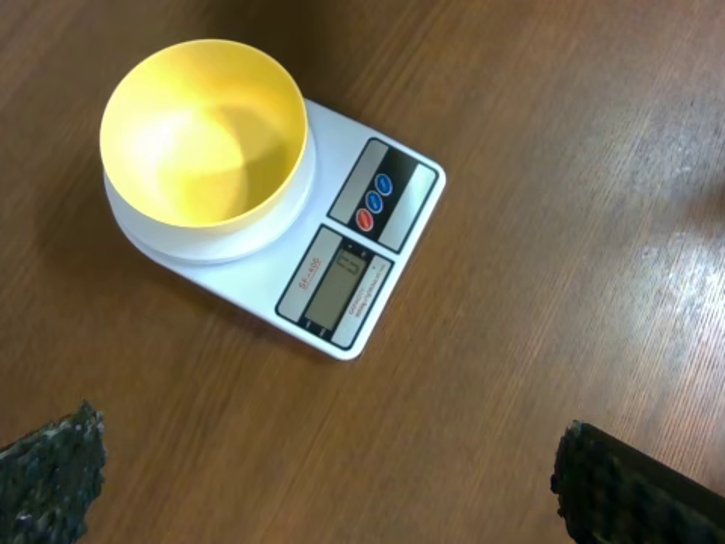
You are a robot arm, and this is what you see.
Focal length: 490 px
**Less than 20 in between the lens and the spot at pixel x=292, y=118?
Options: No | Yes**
Yes

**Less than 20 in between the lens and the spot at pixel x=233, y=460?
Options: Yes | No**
Yes

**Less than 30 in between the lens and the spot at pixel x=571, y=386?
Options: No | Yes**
Yes

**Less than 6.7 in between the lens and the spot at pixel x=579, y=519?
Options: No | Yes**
Yes

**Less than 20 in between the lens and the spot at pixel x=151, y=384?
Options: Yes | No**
Yes

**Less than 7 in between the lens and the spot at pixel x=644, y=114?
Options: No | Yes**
No

